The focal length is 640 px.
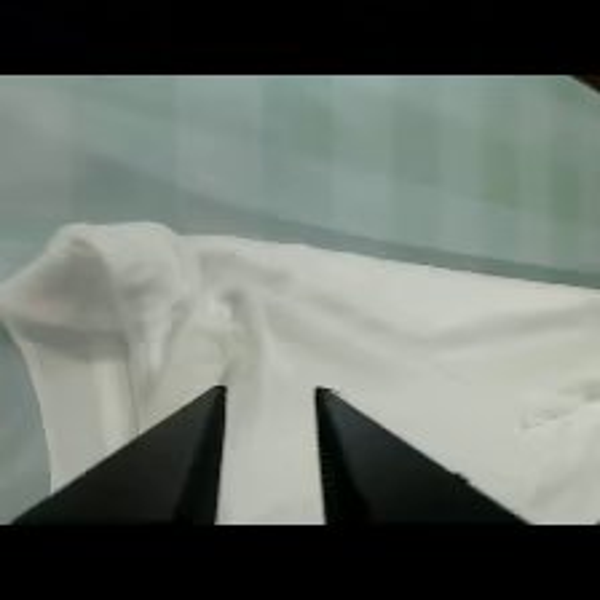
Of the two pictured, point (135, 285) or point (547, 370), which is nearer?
point (135, 285)

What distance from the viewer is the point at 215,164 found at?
0.777ft

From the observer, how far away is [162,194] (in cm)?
22.2

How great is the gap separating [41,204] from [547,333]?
308mm

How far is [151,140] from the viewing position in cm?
22.0

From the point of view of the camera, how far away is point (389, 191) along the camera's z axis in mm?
299

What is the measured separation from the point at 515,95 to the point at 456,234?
10.2 centimetres

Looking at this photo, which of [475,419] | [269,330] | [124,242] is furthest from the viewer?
[475,419]

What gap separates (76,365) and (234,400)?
2.48 inches

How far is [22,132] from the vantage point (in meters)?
0.192

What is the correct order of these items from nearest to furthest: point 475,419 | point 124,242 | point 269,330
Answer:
point 124,242, point 269,330, point 475,419

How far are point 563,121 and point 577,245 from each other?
0.078 metres

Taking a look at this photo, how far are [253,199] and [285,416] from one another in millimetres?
87

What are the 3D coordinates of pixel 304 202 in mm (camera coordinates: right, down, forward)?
(10, -45, 265)

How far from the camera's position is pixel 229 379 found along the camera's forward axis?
0.785ft

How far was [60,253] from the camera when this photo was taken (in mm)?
197

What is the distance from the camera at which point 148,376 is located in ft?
0.707

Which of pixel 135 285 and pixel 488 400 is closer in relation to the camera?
pixel 135 285

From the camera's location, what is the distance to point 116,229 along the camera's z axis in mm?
209

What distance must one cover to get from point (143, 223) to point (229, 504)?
0.352 ft

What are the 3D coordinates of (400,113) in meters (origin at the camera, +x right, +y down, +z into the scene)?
(0.057, -0.093, 0.304)

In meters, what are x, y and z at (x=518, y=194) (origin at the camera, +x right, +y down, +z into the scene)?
(0.137, -0.067, 0.370)

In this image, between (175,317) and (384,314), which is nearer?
(175,317)
